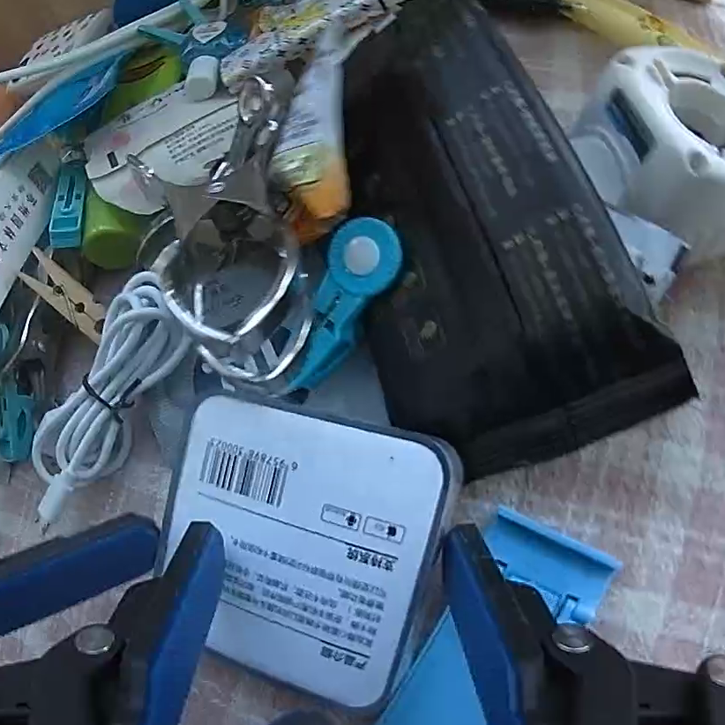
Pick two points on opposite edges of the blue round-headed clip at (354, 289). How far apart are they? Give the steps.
Real size ≈ 4.4 cm
Endpoints: (327, 377), (376, 219)
Apparent size = √((376 − 327)² + (377 − 219)²) = 165 px
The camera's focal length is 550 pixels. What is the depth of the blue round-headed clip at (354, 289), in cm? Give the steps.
Distance = focal length × real size / apparent size = 550 × 4.4 / 165 = 14.7 cm
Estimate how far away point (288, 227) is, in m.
0.140
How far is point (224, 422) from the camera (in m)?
0.131
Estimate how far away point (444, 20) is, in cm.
12.2
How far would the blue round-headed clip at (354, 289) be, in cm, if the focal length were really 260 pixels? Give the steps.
Distance = focal length × real size / apparent size = 260 × 4.4 / 165 = 6.9 cm
